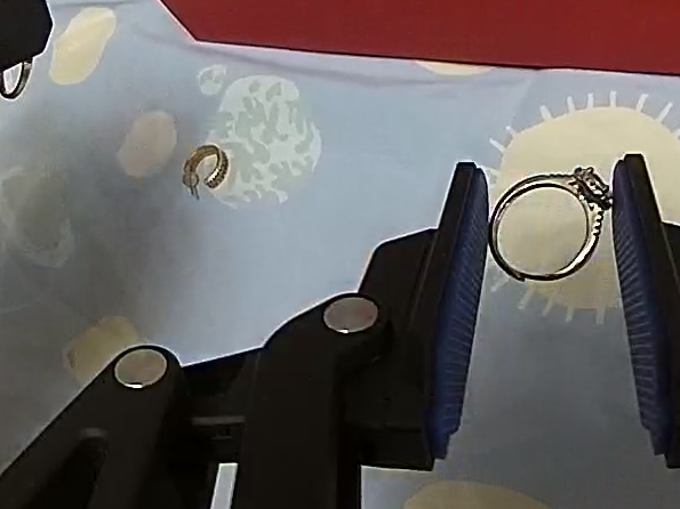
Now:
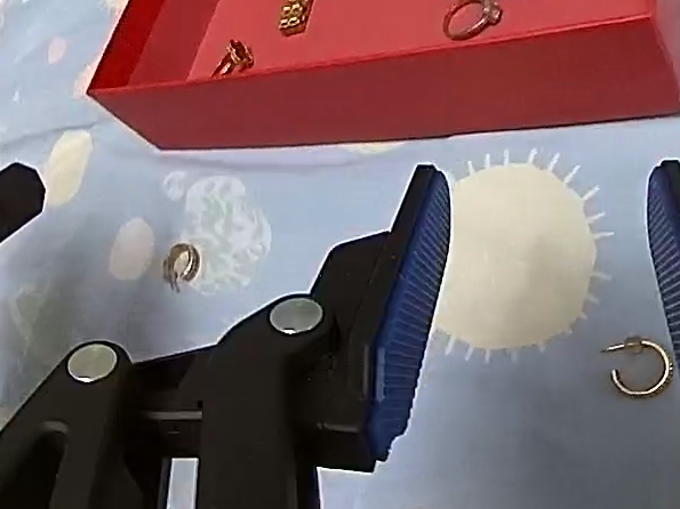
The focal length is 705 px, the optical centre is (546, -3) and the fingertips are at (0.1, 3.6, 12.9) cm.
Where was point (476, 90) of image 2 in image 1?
[581, 23]
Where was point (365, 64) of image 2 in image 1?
out of view
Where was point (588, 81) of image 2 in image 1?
out of view
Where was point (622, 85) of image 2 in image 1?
out of view
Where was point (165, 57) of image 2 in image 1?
out of view
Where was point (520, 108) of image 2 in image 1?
[631, 50]
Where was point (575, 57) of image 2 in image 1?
out of view
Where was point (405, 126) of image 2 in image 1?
[494, 50]
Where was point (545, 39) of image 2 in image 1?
out of view
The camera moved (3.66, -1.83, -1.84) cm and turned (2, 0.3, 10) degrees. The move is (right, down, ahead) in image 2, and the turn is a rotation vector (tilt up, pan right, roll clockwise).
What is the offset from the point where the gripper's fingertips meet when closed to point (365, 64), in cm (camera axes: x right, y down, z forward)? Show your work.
Same point in image 1: out of view, so can't triangulate
Estimated depth ≈ 20.5 cm
Right of the camera = (x − centre x) × depth ÷ focal length = (365 − 546) × 20.5 ÷ 705 = -5.3 cm
Down from the camera = (y − centre y) × depth ÷ focal length = (64 − (-3)) × 20.5 ÷ 705 = 1.9 cm
Offset = (right, down, depth) − fingertips = (-5.3, 1.9, 20.5) − (0.1, 3.6, 12.9) = (-5.4, -1.7, 7.6) cm
Would the fingertips close on that exact spot? no
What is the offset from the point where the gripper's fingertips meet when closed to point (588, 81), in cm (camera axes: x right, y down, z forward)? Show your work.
Same point in image 1: out of view, so can't triangulate
Estimated depth ≈ 20.3 cm
Right of the camera = (x − centre x) × depth ÷ focal length = (588 − 546) × 20.3 ÷ 705 = 1.2 cm
Down from the camera = (y − centre y) × depth ÷ focal length = (81 − (-3)) × 20.3 ÷ 705 = 2.4 cm
Offset = (right, down, depth) − fingertips = (1.2, 2.4, 20.3) − (0.1, 3.6, 12.9) = (1.1, -1.2, 7.4) cm
Would the fingertips close on that exact spot? no
